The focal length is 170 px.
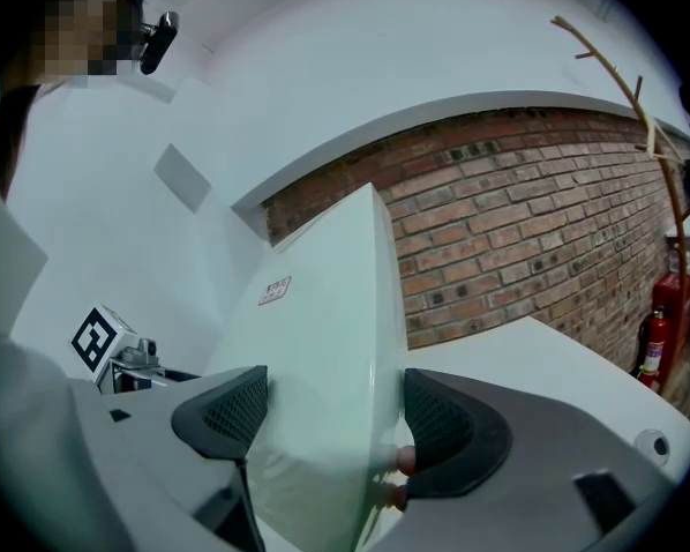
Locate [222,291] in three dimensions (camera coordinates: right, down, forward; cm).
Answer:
(-38.9, 4.8, 48.2)

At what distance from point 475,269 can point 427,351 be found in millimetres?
285

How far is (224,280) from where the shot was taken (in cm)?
47.5

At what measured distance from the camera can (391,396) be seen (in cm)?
6.9

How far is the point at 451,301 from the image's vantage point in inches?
18.67

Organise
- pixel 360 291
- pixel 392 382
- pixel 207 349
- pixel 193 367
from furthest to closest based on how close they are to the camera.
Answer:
pixel 207 349, pixel 193 367, pixel 360 291, pixel 392 382

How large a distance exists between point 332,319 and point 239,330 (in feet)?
0.330

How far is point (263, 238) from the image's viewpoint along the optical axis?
2.045ft

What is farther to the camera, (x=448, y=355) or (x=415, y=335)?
(x=415, y=335)

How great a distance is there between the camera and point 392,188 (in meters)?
0.501

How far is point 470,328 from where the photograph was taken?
18.09 inches

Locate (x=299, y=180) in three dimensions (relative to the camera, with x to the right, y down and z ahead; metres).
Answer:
(-0.165, -0.350, 0.584)

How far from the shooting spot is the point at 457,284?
46.6 cm

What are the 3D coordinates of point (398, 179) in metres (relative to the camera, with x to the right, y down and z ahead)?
(0.166, -0.298, 0.492)

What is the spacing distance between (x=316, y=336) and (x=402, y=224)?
1.606 ft

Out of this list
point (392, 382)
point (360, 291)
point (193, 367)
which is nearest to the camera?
point (392, 382)

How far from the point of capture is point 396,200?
0.502 metres

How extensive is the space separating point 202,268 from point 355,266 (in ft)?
2.052

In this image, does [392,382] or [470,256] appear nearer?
[392,382]

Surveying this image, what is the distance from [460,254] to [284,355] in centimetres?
53.3

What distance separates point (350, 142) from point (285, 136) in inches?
7.61

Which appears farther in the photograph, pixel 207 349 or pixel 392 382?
pixel 207 349

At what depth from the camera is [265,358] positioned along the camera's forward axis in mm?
102
